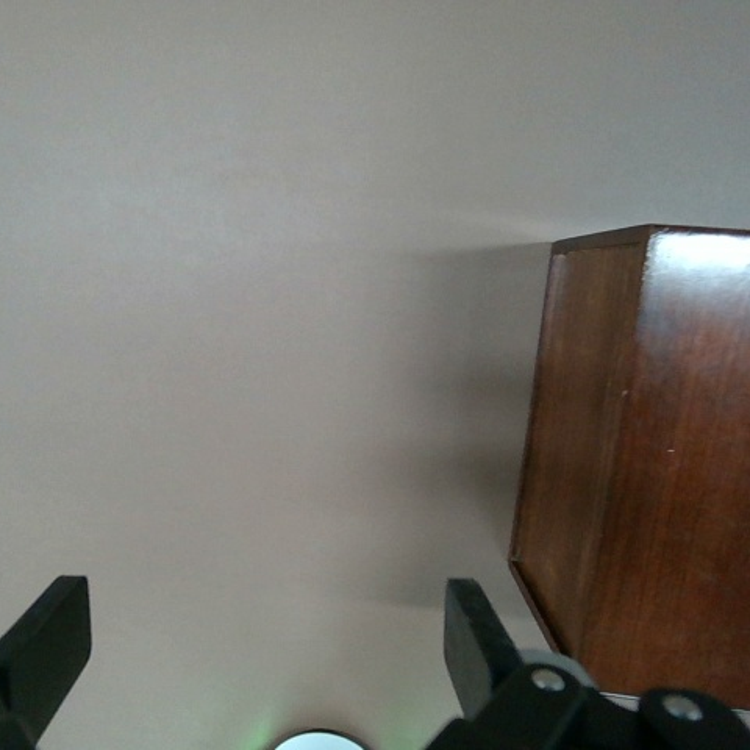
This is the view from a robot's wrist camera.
side shift to align with the wooden box at <655, 539> (centimeters): right 25.9
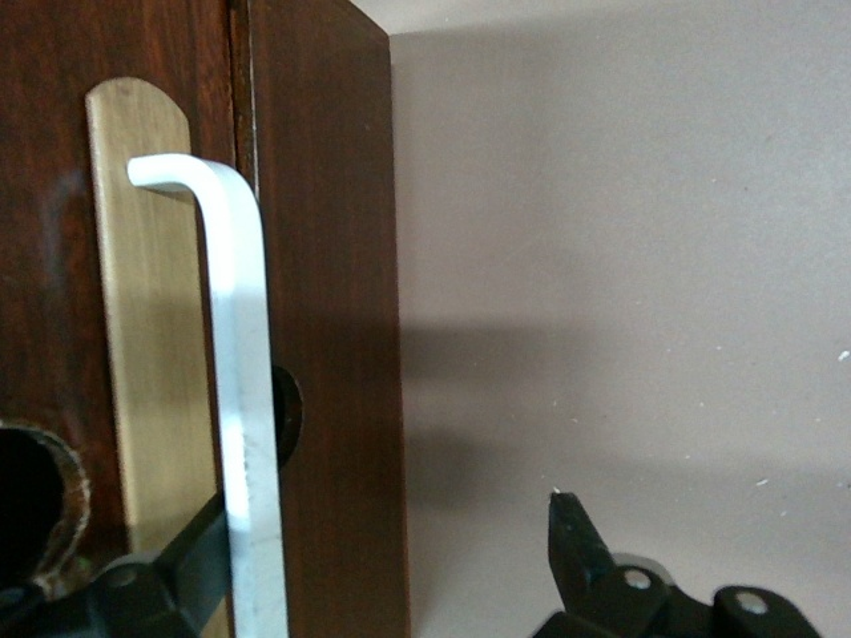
side shift to align with the handle at <222, 193> (centimeters): left 3.8
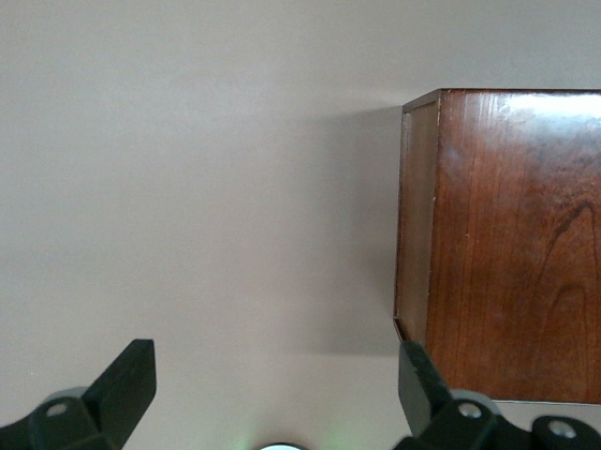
side shift to align with the wooden box at <519, 286> (centimeters): right 24.3
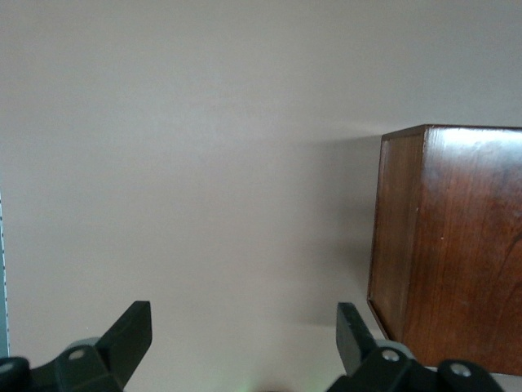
side shift to align with the wooden box at <444, 287> (centimeters): right 26.1
